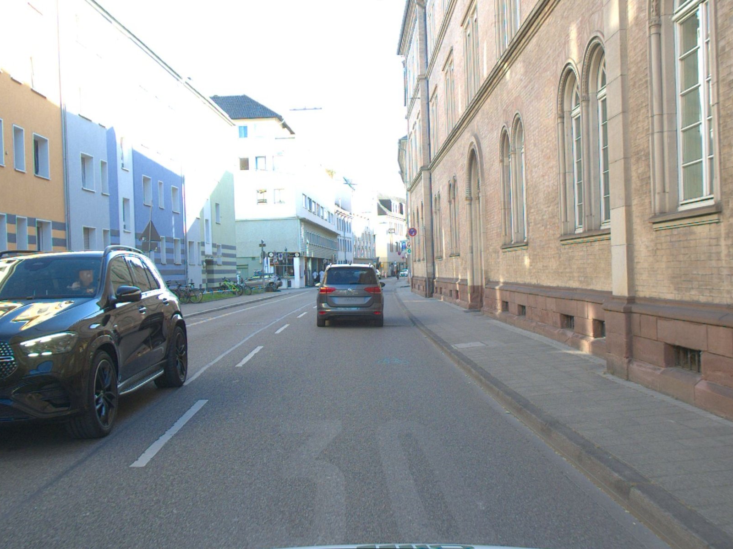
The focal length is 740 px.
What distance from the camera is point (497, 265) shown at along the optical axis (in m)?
19.6

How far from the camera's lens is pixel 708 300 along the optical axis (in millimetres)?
7103

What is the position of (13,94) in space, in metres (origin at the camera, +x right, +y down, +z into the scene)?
(-11.18, -5.44, 23.57)

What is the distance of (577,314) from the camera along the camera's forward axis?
12.1 metres

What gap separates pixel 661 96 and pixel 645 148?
63 centimetres

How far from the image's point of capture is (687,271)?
24.6ft

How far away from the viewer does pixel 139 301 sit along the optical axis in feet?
26.3

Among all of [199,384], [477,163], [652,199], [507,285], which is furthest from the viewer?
[477,163]

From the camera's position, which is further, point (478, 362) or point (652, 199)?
point (478, 362)

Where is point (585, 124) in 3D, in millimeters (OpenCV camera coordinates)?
(3457, -2258, 11618)

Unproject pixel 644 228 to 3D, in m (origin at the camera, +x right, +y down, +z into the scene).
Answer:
(3.25, -0.51, 8.60)

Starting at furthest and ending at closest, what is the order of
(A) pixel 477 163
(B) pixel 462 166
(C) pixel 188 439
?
(B) pixel 462 166, (A) pixel 477 163, (C) pixel 188 439

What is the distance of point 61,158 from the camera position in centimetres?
2723

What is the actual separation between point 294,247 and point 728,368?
64.2 metres

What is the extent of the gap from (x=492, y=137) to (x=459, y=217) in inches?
275

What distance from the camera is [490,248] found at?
2052cm

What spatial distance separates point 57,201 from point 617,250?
2274 centimetres

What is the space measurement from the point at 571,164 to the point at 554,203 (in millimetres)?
921

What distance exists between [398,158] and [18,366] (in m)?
75.1

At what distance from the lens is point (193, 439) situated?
6.67 metres

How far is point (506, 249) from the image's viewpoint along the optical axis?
18.0m

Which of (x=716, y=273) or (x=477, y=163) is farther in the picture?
(x=477, y=163)

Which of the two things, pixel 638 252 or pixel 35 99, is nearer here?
pixel 638 252
